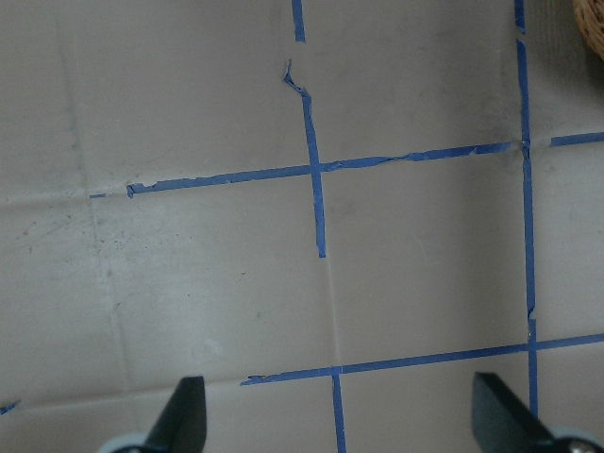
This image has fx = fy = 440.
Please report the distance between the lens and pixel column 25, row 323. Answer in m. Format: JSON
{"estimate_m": 0.498}
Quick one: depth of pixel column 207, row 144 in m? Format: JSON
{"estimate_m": 0.475}
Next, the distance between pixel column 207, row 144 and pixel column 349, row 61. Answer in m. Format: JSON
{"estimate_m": 0.178}
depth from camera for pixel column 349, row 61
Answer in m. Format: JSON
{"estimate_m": 0.468}
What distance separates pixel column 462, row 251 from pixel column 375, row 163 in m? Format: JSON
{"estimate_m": 0.144}
